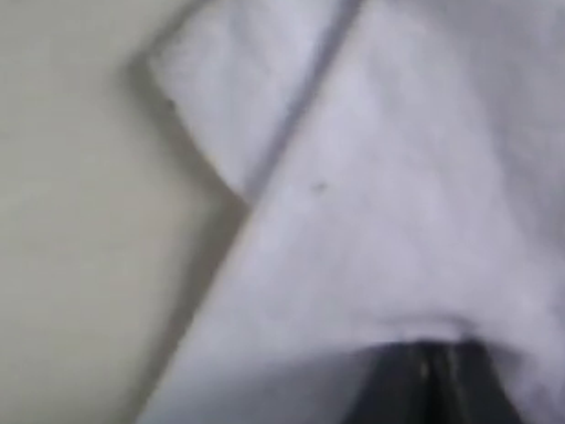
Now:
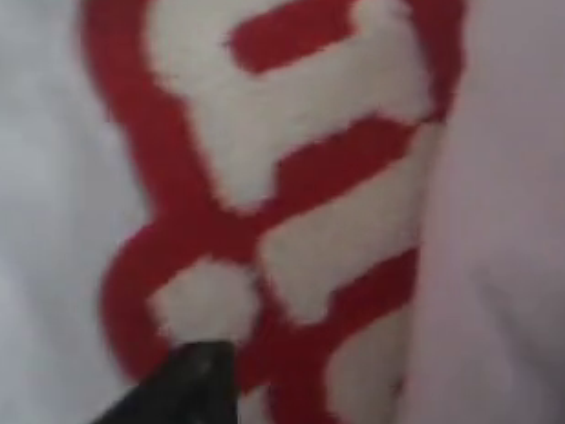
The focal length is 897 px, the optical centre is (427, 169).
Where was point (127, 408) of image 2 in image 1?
on the gripper
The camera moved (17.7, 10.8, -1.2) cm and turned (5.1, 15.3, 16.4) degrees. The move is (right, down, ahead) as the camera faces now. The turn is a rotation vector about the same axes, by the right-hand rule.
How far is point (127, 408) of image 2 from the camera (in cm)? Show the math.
Match in image 1: it moves with the camera, so can't triangulate
Depth by eye ≈ 9.5 cm
